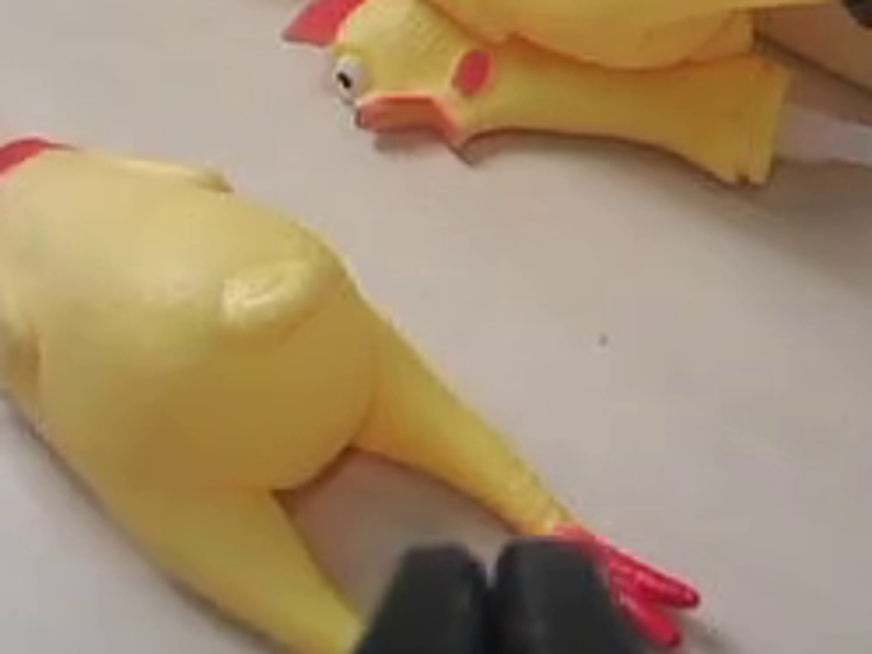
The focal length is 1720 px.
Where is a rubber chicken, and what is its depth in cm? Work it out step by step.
Position in the image: (173, 333)
Opposite edges: (57, 449), (278, 215)
Size in pixels = sqrt((278 - 57)^2 + (449 - 215)^2) = 322 px
True size: about 8.3 cm
Depth = focal length * true size / size in pixels = 1720 * 8.3 / 322 = 44.3 cm
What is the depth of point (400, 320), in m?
0.505
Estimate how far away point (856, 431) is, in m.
0.475
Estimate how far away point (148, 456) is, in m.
0.423
